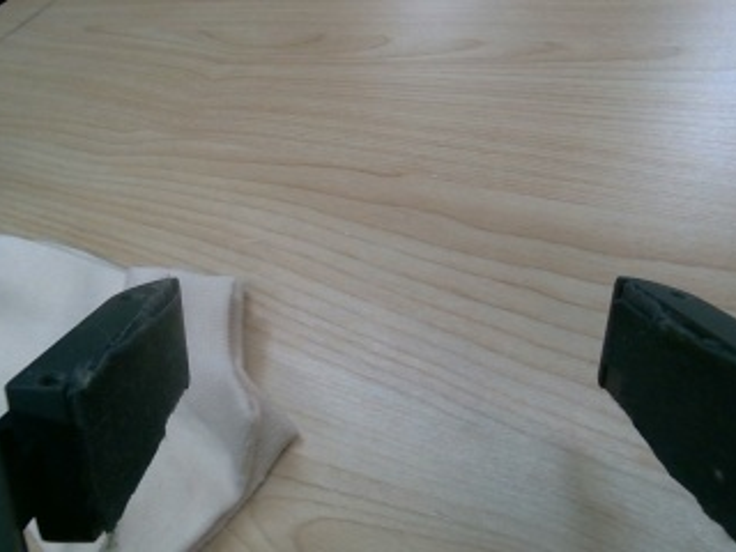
the surface at (x=553, y=150) depth value	7.5 inches
est. distance the surface at (x=677, y=109) to the surface at (x=727, y=169)	1.3 inches
distant one of the surface at (x=727, y=169), the surface at (x=546, y=516)	the surface at (x=727, y=169)
distance camera to the surface at (x=677, y=109)	7.5 inches
the surface at (x=247, y=479) depth (from camera)	5.4 inches
line length the surface at (x=546, y=516) to the surface at (x=514, y=412)	1.0 inches
